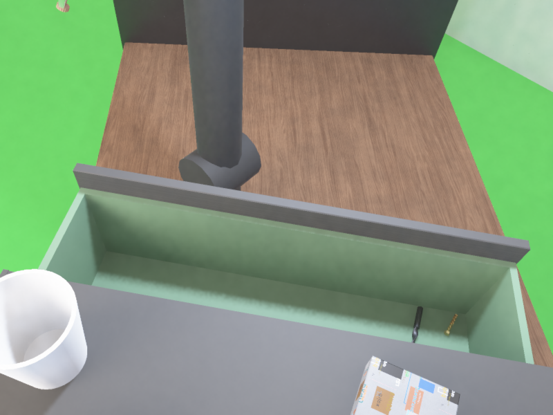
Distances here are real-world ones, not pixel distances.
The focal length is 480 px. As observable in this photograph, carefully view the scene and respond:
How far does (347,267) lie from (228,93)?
33.7 cm

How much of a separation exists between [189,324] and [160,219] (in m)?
0.174

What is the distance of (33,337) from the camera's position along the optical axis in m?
0.393

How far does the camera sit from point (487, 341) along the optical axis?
549mm

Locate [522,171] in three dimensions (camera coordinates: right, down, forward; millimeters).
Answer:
(1159, -171, 2236)

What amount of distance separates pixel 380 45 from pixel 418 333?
44.71 inches

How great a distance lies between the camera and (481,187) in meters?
1.216

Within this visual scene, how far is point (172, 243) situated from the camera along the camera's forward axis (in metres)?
0.594

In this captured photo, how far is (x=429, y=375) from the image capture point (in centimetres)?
40.9

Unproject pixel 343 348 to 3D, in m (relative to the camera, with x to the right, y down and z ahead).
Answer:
(0.059, 0.124, 0.417)

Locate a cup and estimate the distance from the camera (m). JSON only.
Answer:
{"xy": [38, 328], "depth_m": 0.391}

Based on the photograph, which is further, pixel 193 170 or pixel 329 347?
pixel 193 170

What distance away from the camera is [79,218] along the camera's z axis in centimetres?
53.5

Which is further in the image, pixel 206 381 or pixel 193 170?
pixel 193 170

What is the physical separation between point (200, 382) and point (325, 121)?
1020mm

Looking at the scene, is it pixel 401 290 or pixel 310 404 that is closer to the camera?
pixel 310 404

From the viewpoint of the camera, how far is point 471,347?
1.936 ft

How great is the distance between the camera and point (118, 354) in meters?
0.398
